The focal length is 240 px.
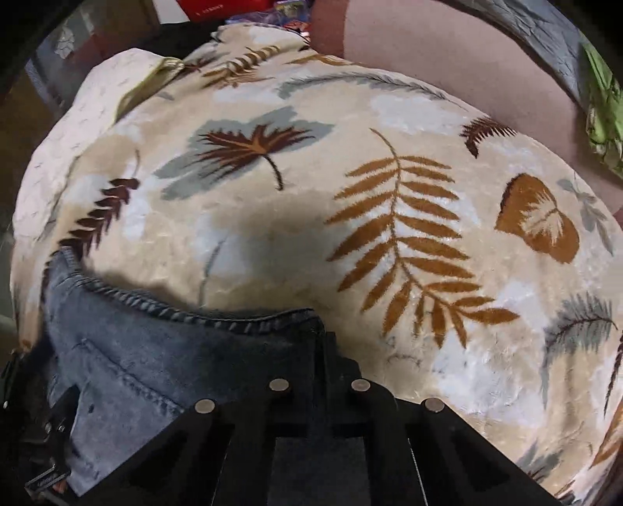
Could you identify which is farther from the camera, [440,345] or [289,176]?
[289,176]

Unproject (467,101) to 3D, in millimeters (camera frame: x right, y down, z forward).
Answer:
(242, -275, 244)

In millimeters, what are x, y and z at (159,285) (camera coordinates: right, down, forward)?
(-113, 8, 146)

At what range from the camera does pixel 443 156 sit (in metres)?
0.181

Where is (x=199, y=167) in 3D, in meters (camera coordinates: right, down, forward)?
(-0.105, -0.096, 0.182)

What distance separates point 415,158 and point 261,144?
13.7 centimetres

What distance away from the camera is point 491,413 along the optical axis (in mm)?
103

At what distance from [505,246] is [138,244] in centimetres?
30.3

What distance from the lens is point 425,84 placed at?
24.5 cm

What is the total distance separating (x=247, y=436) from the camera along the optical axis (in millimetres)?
59

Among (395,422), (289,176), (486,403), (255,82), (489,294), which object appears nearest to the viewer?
(395,422)

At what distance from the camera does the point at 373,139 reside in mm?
188

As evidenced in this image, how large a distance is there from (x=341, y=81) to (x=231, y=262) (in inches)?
10.65

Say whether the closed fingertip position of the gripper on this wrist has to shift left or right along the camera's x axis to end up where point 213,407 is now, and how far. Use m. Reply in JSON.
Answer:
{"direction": "left", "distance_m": 0.037}

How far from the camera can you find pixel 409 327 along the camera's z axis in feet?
0.436

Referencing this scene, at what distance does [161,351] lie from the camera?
12.1 centimetres

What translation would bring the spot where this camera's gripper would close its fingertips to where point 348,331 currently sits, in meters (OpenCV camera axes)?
(0.018, -0.004, 0.005)

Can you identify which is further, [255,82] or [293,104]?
[255,82]

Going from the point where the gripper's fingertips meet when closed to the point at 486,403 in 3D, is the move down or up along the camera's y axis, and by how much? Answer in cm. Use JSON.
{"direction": "down", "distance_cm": 4.7}

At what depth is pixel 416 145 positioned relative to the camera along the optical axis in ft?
0.608

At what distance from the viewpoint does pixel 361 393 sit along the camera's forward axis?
0.077 metres

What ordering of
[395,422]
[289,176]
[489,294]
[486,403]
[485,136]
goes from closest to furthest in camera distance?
[395,422]
[486,403]
[489,294]
[289,176]
[485,136]

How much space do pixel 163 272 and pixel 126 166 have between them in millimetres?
168

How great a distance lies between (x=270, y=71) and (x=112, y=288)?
0.351 metres

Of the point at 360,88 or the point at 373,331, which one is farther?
the point at 360,88

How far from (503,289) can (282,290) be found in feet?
0.521

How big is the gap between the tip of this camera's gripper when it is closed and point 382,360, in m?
0.040
